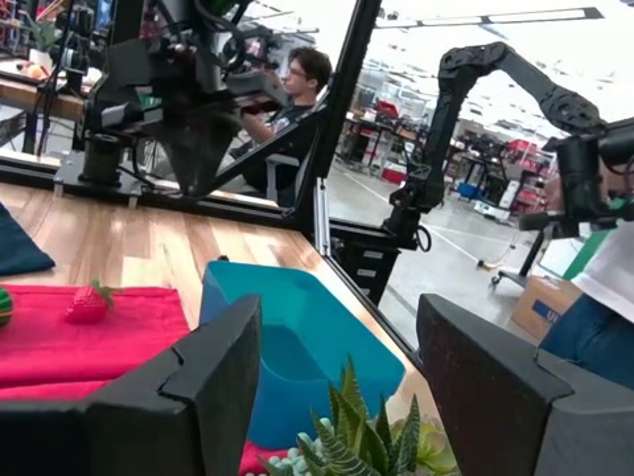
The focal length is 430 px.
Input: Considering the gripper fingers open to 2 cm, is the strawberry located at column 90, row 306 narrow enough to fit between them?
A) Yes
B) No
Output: B
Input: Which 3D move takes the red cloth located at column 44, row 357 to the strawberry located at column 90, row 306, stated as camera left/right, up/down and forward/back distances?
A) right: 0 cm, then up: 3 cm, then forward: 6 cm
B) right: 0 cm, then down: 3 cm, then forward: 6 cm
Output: A
